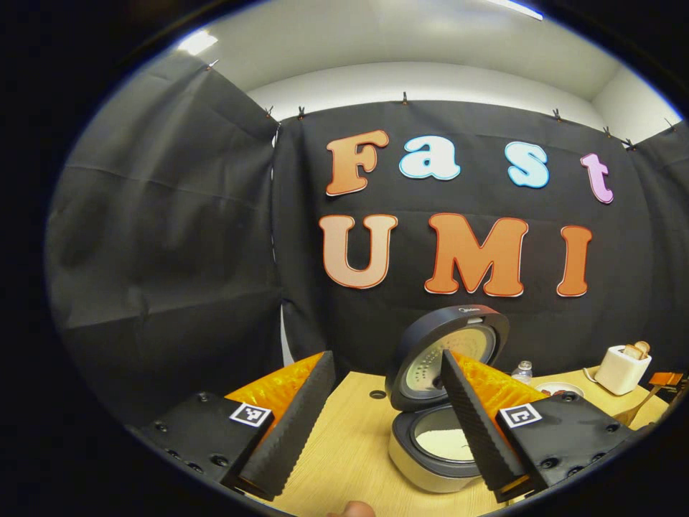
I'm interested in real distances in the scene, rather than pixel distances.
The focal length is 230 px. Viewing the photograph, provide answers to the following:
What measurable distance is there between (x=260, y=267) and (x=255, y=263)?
0.03m

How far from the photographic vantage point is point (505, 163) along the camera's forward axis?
0.62m

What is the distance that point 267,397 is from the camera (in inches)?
3.52

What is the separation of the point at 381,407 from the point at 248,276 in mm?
698

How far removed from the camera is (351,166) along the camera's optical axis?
864 mm

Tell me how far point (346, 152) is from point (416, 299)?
725mm

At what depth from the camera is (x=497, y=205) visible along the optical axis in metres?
0.64

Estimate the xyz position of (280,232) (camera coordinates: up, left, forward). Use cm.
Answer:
(13.1, 28.5, 99.0)

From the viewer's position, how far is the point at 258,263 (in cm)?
89.9

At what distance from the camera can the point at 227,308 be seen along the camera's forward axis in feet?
2.34

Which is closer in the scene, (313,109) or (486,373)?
(486,373)

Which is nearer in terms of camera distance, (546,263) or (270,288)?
(546,263)

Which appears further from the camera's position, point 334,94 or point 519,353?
point 334,94

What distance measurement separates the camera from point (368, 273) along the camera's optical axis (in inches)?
32.86

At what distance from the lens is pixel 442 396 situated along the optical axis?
0.33 meters

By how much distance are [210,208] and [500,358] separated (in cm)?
119.4

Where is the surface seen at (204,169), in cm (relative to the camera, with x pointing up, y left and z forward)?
(34.1, 49.9, 62.4)
